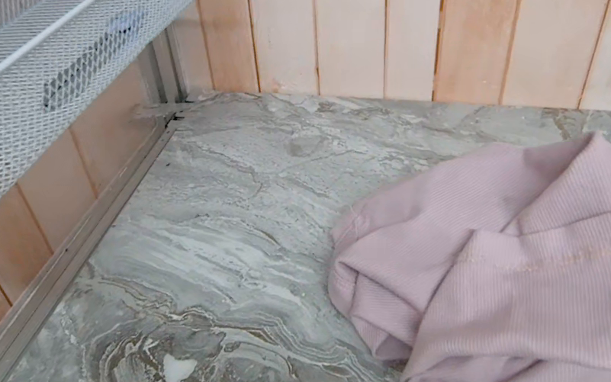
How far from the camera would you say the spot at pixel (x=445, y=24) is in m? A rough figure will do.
It's roughly 0.48 meters from the lens.

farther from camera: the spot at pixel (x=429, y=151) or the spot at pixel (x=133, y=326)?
The spot at pixel (x=429, y=151) is the farther one.

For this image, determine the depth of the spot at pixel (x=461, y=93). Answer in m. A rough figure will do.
It's 0.52 meters away.

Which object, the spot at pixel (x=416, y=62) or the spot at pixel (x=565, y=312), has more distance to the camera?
The more distant is the spot at pixel (x=416, y=62).

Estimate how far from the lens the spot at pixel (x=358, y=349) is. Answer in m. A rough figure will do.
I'd say 0.31 meters.

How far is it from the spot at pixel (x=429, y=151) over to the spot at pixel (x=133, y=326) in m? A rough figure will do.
The distance is about 0.27 meters.

